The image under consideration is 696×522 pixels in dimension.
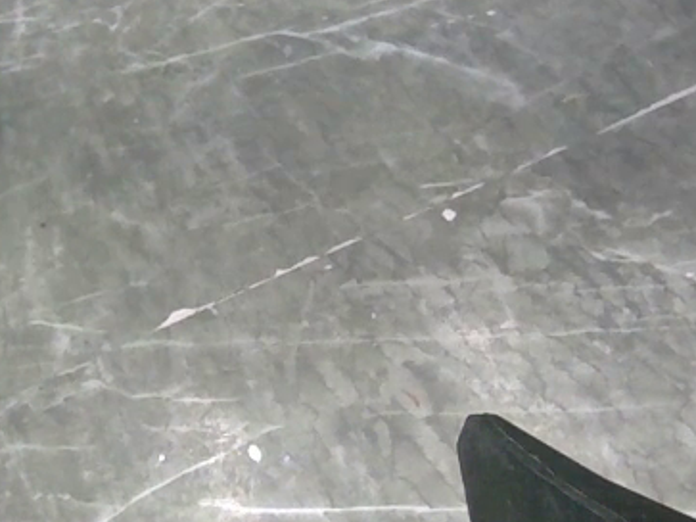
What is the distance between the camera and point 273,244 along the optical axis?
419mm

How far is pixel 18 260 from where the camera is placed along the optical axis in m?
0.463

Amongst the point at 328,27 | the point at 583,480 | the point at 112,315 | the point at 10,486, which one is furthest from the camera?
the point at 328,27

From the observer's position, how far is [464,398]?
350 mm

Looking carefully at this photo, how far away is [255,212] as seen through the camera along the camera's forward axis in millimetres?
434

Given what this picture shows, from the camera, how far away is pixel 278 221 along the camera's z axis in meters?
0.426

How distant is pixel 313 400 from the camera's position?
1.205 feet

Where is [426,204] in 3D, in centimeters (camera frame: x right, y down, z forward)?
(3.6, -2.6, 40.7)

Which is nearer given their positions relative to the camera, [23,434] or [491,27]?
[23,434]

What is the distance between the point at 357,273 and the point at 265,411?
7.9 cm

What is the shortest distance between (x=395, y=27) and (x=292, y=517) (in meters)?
0.276

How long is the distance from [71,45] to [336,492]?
371mm

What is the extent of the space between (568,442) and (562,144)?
145mm

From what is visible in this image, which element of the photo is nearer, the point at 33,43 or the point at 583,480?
the point at 583,480

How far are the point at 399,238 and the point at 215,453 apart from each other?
0.132m

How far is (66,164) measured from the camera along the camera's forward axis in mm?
495

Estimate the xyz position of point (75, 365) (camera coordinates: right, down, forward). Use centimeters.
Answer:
(-14.0, 5.4, 41.2)

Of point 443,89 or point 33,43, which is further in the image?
point 33,43

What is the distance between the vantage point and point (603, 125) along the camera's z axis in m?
0.405

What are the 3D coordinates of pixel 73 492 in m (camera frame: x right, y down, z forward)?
(-0.129, 0.109, 0.373)

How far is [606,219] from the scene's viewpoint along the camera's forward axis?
37.8 centimetres

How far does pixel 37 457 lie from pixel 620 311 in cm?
27.5

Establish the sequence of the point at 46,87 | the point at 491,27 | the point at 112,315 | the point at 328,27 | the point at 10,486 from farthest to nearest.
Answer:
1. the point at 46,87
2. the point at 328,27
3. the point at 491,27
4. the point at 112,315
5. the point at 10,486
